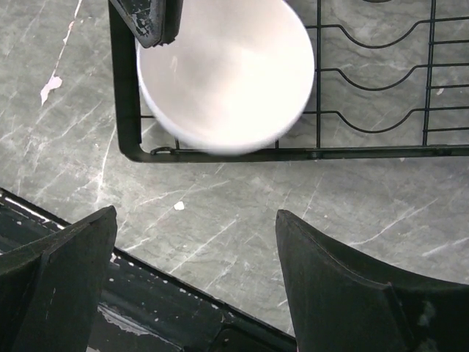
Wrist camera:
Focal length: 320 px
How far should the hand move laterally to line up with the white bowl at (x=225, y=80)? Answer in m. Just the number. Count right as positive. 0.019
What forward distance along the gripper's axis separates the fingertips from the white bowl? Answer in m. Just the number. 0.130
